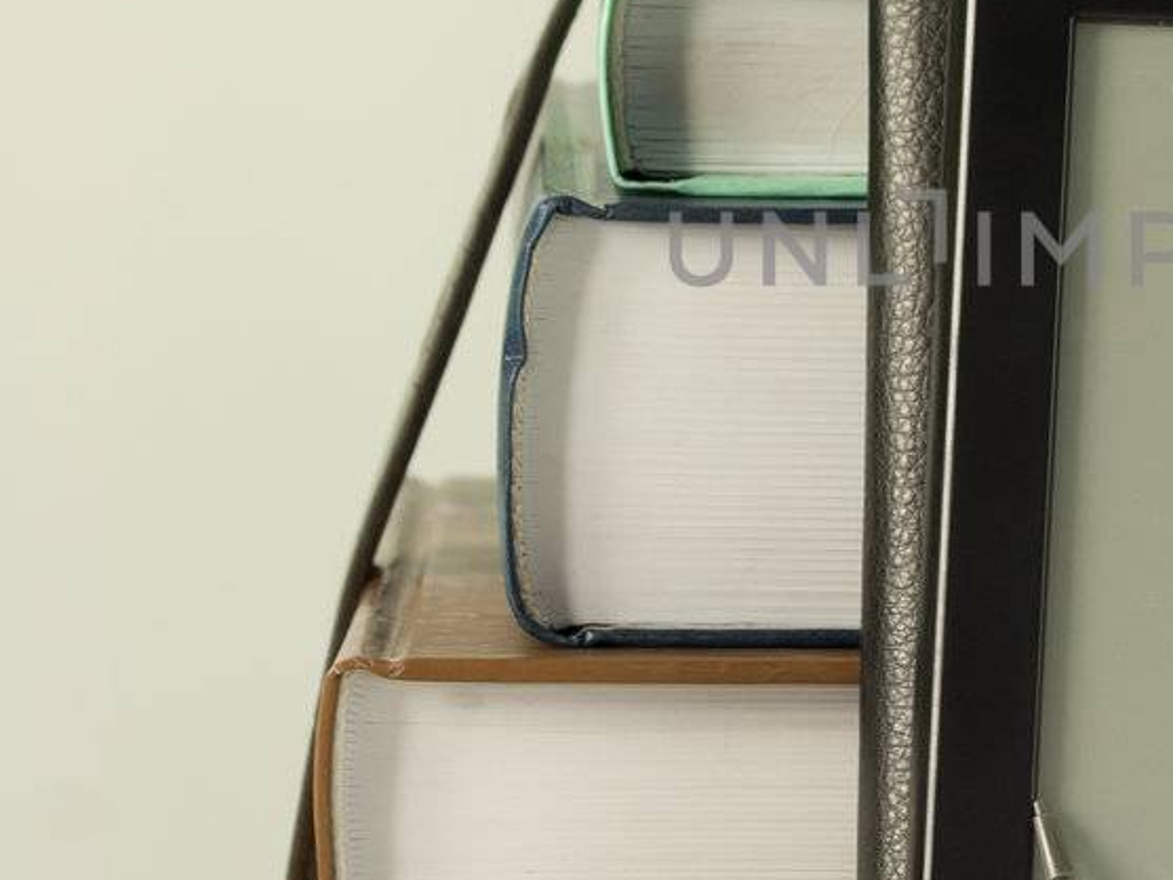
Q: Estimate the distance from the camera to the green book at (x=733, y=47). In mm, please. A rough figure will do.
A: ~721 mm
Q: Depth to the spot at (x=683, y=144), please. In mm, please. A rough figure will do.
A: ~722 mm
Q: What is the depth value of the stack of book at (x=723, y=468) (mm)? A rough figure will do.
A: ~712 mm
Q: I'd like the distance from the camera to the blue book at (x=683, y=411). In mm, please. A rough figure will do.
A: ~712 mm
